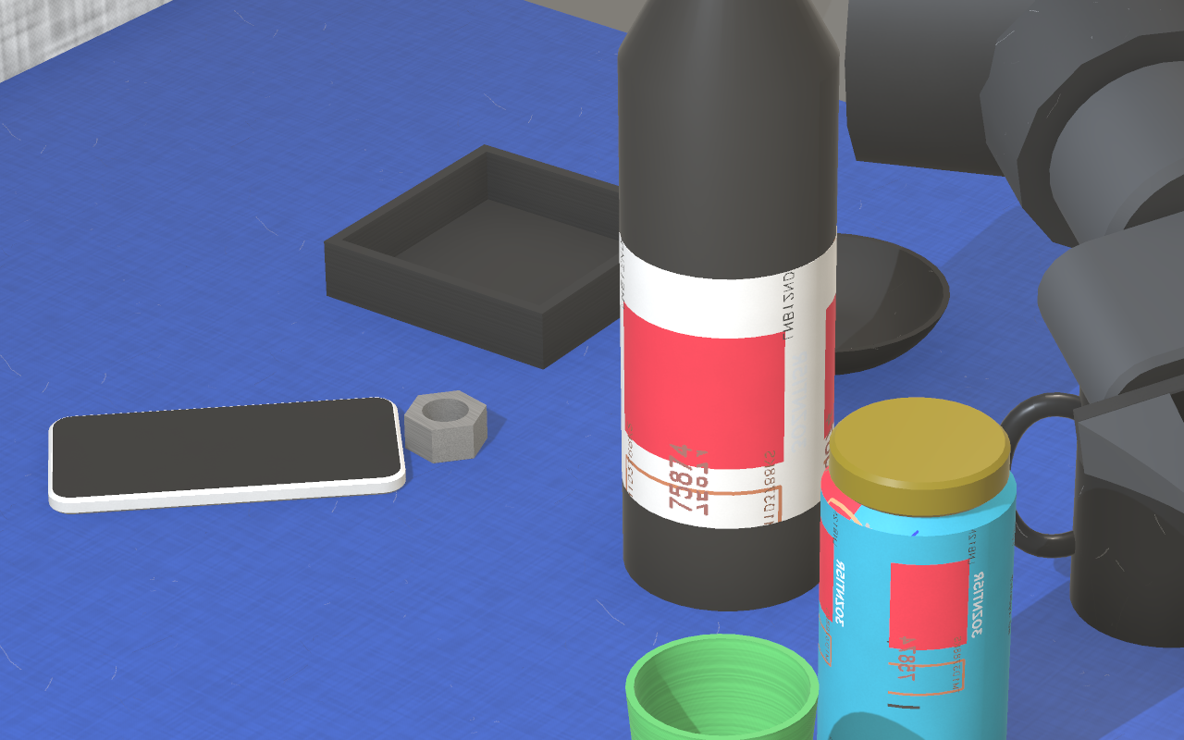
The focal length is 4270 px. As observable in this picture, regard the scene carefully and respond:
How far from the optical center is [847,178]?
83.07 inches

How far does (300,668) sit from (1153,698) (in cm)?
34.4

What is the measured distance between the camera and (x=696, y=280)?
1.690 meters

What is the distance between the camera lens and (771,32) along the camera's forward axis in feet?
5.423

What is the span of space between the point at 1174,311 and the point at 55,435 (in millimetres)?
814

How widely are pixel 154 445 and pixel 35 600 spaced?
12.1cm

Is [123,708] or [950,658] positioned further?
[123,708]

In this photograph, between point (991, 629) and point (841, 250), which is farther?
point (841, 250)

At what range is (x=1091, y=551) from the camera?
1735mm

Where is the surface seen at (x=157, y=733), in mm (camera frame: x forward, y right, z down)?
(1690, -172, 144)

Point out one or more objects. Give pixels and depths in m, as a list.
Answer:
- jar (916, 574): 1.572 m
- tray (489, 256): 2.036 m

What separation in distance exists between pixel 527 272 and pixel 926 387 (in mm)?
212

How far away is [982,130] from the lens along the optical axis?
1.273 metres

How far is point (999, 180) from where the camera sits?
82.92 inches

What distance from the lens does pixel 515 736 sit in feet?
5.527

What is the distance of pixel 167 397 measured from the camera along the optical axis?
6.321 feet

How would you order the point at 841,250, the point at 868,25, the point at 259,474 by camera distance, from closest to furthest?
the point at 868,25 → the point at 259,474 → the point at 841,250

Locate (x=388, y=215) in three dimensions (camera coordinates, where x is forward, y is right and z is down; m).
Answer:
(2.022, -0.097, -0.073)
